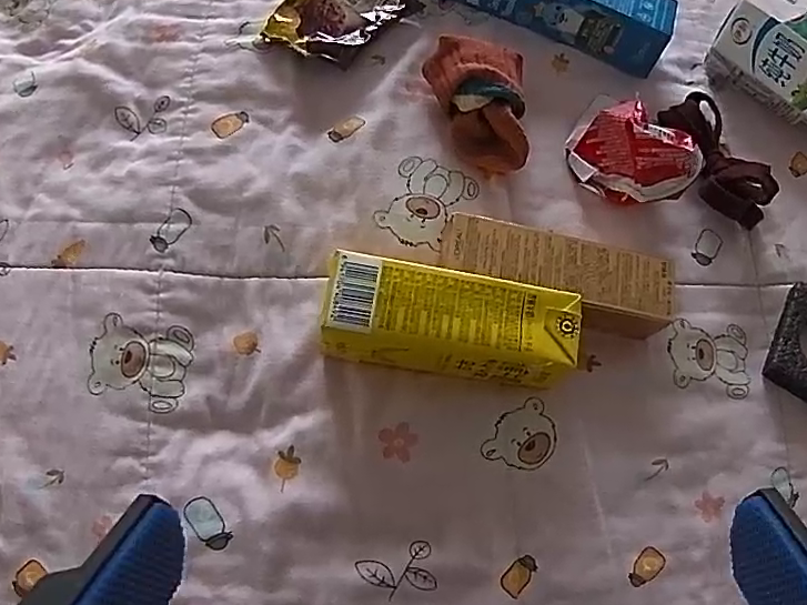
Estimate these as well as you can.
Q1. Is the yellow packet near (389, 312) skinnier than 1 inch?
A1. No.

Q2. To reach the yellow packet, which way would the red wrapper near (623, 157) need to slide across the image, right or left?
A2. Left.

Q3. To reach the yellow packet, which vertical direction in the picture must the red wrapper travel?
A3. Down.

